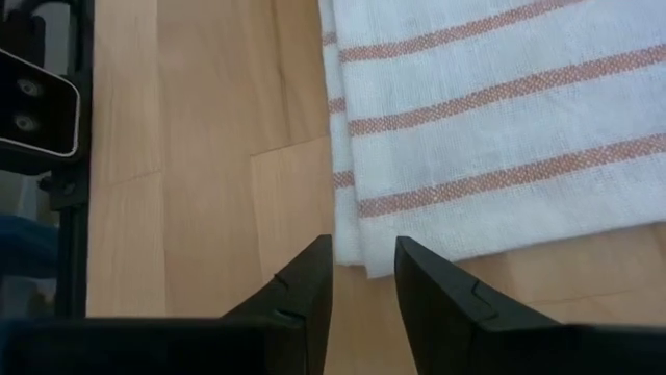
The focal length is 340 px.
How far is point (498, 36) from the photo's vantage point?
133 millimetres

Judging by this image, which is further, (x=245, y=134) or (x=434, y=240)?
(x=245, y=134)

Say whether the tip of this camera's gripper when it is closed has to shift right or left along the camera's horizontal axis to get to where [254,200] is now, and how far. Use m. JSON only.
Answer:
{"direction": "left", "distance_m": 0.045}

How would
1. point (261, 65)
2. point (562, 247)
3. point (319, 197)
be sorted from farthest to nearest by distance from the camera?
point (261, 65) > point (319, 197) > point (562, 247)

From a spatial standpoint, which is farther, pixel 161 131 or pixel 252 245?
pixel 161 131

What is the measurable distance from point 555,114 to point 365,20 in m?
0.087

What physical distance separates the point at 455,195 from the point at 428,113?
0.114ft

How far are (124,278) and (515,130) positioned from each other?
7.06 inches

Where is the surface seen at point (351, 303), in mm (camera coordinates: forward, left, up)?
(128, -7, -43)

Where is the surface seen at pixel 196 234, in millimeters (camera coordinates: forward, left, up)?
(151, 61, -20)

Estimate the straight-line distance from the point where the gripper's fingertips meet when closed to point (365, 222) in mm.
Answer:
24

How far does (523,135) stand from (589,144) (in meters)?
0.021

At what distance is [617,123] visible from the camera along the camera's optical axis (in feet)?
0.381

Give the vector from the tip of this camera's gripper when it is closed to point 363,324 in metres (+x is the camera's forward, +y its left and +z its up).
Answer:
(0.015, -0.001, -0.031)

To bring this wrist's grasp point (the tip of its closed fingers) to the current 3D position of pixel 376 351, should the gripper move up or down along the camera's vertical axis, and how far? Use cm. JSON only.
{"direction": "down", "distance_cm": 4.0}

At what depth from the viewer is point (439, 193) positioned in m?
0.127

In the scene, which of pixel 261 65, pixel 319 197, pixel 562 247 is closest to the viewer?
pixel 562 247

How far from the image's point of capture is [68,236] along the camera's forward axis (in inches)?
6.71

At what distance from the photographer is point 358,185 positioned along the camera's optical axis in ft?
0.446

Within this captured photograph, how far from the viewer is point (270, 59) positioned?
0.528ft

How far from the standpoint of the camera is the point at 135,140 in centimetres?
17.2

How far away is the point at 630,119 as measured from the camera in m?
0.116

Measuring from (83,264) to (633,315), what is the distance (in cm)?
22.5

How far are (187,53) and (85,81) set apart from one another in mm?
66

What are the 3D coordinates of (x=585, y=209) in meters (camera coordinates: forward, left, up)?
(0.113, -0.085, -0.007)

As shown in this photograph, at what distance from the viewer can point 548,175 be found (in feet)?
0.389

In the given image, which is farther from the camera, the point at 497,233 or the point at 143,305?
the point at 143,305
